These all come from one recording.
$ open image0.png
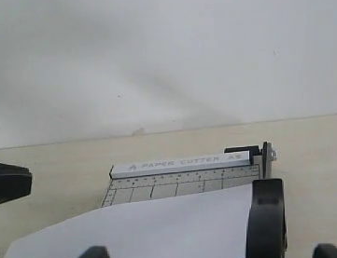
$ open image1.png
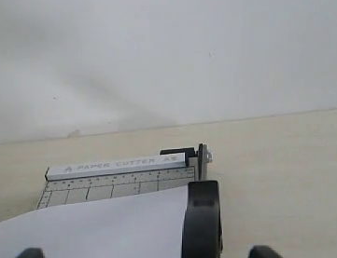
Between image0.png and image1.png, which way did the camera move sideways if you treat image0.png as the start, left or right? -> Right
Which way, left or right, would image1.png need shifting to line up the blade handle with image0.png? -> Right
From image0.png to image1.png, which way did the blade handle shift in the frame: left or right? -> Left
